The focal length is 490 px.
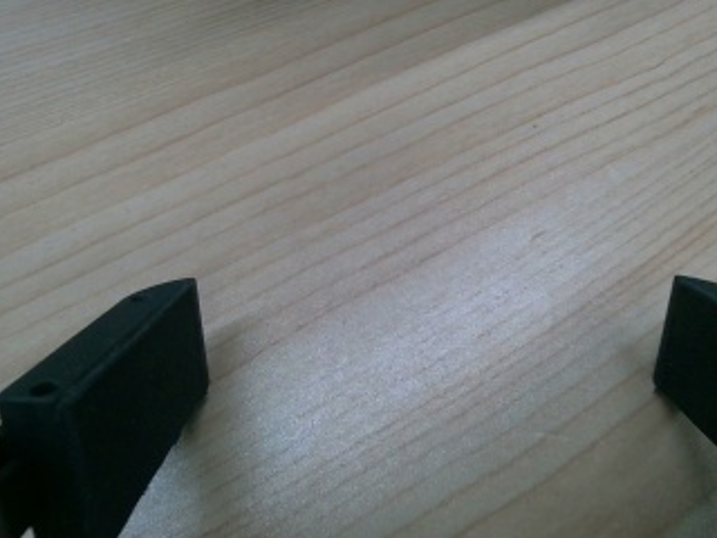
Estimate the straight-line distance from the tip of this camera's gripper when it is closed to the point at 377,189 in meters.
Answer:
0.027

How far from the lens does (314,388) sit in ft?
0.308

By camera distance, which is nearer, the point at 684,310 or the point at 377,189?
the point at 684,310

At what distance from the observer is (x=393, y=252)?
107 millimetres

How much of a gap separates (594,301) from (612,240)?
0.64 inches

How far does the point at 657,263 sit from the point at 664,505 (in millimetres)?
49

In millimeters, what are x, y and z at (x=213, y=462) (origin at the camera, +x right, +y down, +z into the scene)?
(-26, 35, 89)

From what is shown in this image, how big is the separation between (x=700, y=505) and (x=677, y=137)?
0.085 metres

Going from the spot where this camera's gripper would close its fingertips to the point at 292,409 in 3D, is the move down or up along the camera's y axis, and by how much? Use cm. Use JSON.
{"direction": "down", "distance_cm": 2.0}

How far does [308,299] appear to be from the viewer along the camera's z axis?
0.336 ft

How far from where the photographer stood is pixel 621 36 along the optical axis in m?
0.135

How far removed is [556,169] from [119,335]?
3.92 inches

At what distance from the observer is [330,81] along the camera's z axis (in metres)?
0.131

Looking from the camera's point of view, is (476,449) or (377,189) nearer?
(476,449)

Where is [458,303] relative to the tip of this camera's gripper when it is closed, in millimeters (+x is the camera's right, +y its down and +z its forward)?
(6, 1, -11)

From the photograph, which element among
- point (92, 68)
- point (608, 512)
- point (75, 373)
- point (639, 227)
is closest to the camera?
point (75, 373)

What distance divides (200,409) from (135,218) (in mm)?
48

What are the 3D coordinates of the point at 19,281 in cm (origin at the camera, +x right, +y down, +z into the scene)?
(-7.3, 0.3, 10.7)

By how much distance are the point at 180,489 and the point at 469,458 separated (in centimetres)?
5.2

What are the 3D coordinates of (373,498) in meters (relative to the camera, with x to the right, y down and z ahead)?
(0.003, 0.040, 0.085)

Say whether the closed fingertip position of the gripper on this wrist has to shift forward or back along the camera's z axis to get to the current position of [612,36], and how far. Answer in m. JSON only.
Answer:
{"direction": "forward", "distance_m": 0.023}

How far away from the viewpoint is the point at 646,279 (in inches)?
3.99

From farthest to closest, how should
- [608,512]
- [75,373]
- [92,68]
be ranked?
[92,68] → [608,512] → [75,373]

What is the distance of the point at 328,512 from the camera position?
8.4cm

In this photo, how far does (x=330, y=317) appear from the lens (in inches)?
3.95

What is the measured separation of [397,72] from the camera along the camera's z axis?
0.131 m
